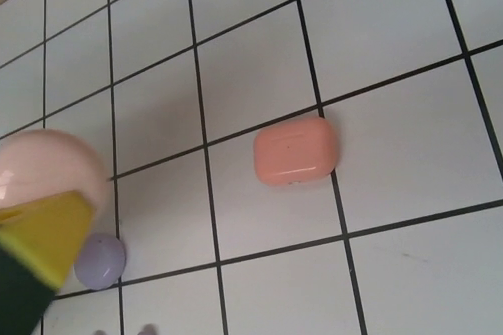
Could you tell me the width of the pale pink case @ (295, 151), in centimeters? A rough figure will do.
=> 6 centimetres
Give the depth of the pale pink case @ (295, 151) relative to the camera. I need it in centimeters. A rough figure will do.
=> 27 centimetres
